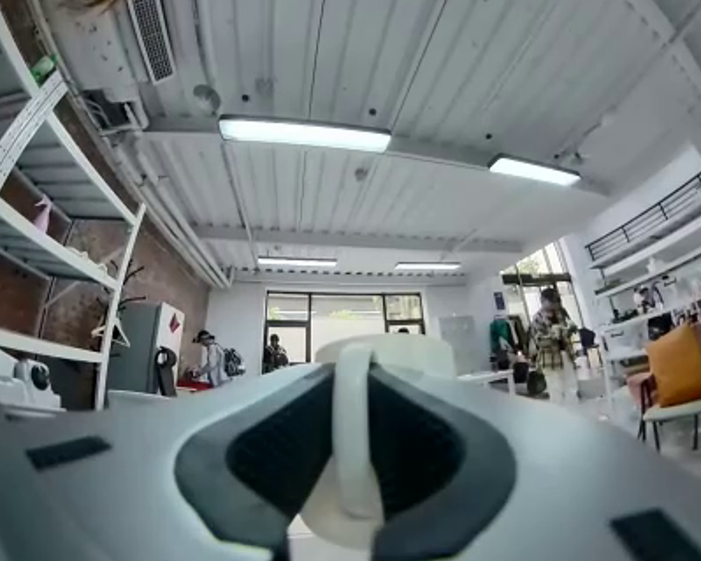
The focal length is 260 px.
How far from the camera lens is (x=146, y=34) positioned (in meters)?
0.894

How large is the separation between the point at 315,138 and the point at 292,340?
4.451m

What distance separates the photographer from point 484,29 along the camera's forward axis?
1180mm

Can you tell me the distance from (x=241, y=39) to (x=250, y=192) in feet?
5.965

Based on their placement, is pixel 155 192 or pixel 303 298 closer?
pixel 155 192

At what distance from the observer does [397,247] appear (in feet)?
13.739

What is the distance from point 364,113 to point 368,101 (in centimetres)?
12.7

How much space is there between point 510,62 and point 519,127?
0.759 meters

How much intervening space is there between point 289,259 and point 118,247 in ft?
7.613

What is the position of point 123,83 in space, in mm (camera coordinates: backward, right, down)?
(-1100, -1496, -1203)

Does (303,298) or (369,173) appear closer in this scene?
(369,173)

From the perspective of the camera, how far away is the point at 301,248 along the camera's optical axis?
4574mm

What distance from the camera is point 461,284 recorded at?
20.455 feet

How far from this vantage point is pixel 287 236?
12.565 feet

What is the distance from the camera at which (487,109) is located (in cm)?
185.3

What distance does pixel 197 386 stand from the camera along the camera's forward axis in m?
3.516

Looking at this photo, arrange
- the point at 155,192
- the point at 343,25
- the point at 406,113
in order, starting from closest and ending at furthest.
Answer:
1. the point at 343,25
2. the point at 406,113
3. the point at 155,192

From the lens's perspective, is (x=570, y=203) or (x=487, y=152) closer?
(x=487, y=152)

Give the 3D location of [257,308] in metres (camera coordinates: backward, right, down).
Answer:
(-5.387, -1.919, 0.615)

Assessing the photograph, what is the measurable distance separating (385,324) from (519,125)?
465.6 centimetres

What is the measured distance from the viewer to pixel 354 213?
136.28 inches

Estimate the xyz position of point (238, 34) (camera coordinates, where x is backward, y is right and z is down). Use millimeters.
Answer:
(-1200, -755, -1574)

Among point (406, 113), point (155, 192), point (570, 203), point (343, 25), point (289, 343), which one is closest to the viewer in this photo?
point (343, 25)
